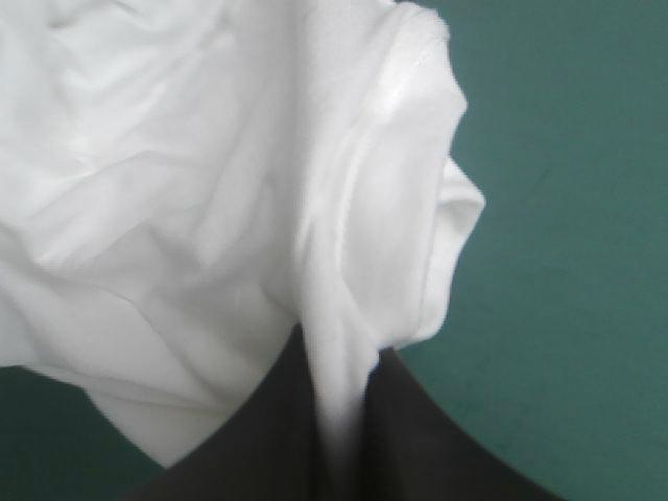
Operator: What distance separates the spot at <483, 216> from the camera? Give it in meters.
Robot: 0.252 meters.
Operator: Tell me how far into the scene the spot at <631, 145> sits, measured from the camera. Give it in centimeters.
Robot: Its depth is about 24.7 centimeters.
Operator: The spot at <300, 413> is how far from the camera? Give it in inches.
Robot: Depth: 3.2 inches.
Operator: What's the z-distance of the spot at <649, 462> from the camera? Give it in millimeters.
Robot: That's 259 millimeters.
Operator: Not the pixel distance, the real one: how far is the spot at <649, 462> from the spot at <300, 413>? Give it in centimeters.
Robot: approx 25.7 centimeters
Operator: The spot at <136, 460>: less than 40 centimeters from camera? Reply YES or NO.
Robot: YES.
